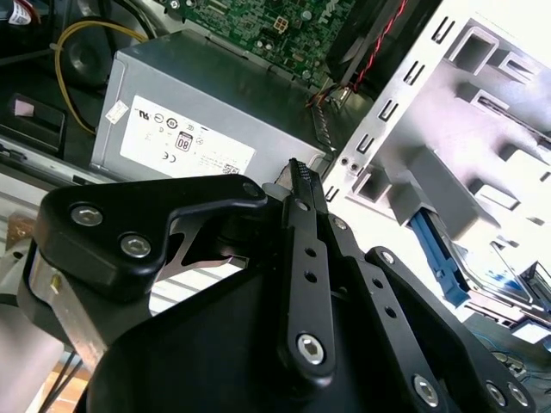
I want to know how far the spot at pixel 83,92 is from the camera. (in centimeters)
approx. 34.1cm
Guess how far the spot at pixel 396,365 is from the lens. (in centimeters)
approx. 6.7cm
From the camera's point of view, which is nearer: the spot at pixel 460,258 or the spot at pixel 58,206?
the spot at pixel 58,206
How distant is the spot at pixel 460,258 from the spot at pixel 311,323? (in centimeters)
approx. 28.7cm
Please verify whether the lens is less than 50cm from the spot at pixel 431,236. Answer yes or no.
yes
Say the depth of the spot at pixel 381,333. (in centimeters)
approx. 7.4cm
